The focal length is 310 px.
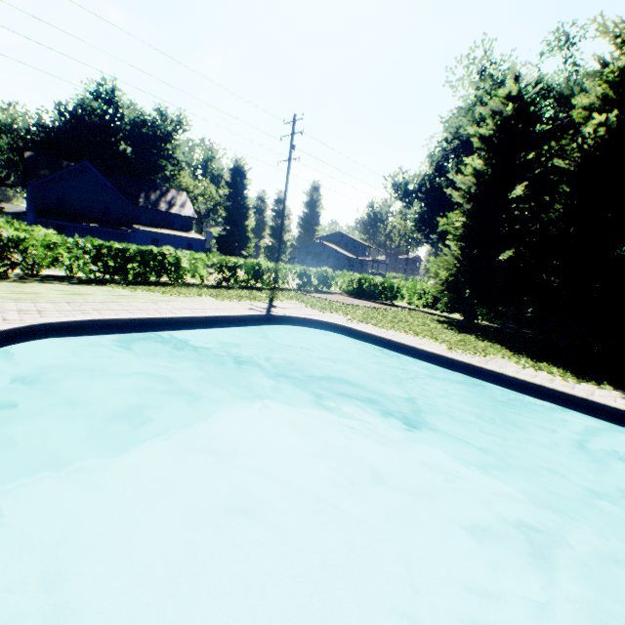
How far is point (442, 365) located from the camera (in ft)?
30.1

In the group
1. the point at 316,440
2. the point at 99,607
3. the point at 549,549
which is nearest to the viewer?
the point at 99,607

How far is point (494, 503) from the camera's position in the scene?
23.0 ft

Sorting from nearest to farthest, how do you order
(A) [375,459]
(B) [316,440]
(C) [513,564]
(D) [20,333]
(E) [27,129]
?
(C) [513,564] → (D) [20,333] → (A) [375,459] → (B) [316,440] → (E) [27,129]

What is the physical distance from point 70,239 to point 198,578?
47.7 feet

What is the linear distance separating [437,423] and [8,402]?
10555 millimetres

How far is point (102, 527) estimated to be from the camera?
5.41 meters

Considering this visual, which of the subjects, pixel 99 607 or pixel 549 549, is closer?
pixel 99 607

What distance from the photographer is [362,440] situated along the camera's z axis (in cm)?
918

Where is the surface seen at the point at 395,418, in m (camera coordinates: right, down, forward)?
(2.72, 3.49, 10.30)

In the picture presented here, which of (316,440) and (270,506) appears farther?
(316,440)

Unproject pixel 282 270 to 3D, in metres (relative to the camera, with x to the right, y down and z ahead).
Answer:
(-2.06, -2.87, 21.59)

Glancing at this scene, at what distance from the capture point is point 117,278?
48.4ft

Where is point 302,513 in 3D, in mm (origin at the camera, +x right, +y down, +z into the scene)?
(-203, 3969, 6180)

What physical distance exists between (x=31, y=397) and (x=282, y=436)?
6.03 m

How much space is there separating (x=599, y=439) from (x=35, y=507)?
1142 cm

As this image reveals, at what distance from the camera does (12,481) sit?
626 cm

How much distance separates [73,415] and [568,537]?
1142 centimetres

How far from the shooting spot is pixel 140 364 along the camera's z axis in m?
8.81

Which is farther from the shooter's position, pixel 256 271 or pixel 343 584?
pixel 256 271

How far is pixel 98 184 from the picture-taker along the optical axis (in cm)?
4262

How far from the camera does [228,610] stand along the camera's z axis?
4.29 metres

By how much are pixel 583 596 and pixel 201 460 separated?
296 inches
